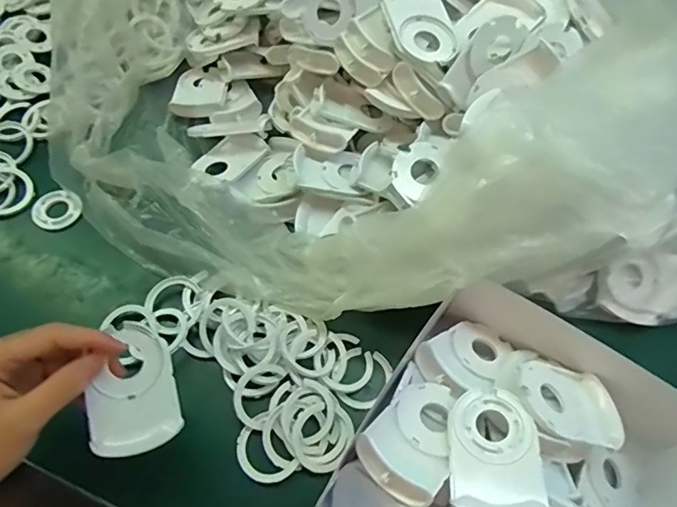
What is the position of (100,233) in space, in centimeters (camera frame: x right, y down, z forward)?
(-22.6, -1.9, 47.5)

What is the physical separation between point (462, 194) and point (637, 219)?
13.4 centimetres

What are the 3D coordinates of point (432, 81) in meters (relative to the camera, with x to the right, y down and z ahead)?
(0.081, -0.147, 0.429)

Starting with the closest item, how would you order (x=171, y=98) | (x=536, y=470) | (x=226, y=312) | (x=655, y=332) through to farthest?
1. (x=536, y=470)
2. (x=226, y=312)
3. (x=655, y=332)
4. (x=171, y=98)

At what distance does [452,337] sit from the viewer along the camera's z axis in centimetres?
40.1

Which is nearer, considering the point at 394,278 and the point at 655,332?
the point at 394,278

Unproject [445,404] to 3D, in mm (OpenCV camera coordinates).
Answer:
(76, 108, 357)

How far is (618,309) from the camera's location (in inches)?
17.67

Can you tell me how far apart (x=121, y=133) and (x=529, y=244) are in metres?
0.426

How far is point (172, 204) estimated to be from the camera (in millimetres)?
465

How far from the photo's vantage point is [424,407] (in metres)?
0.353

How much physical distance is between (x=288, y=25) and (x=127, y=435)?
0.398 metres

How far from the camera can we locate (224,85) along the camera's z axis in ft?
1.865

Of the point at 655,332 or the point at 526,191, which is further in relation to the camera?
the point at 655,332

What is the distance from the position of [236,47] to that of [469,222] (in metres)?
0.352

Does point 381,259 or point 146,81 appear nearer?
point 381,259

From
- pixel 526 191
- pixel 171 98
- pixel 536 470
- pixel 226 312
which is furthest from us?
pixel 171 98

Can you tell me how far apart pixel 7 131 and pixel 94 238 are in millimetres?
166

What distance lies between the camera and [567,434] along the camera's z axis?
332 mm

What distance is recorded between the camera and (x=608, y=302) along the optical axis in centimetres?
44.8

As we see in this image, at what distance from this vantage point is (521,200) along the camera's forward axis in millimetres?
366

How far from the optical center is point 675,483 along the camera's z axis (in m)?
0.359

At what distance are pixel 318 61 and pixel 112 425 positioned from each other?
1.158ft
